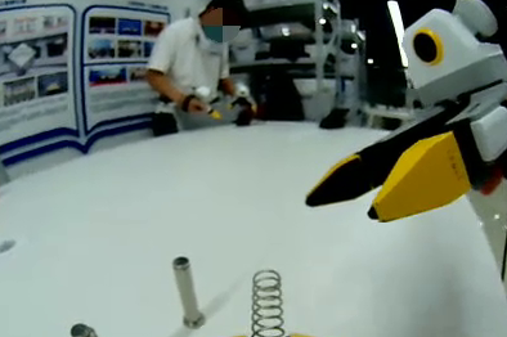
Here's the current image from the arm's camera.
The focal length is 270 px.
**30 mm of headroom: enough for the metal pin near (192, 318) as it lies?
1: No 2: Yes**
1

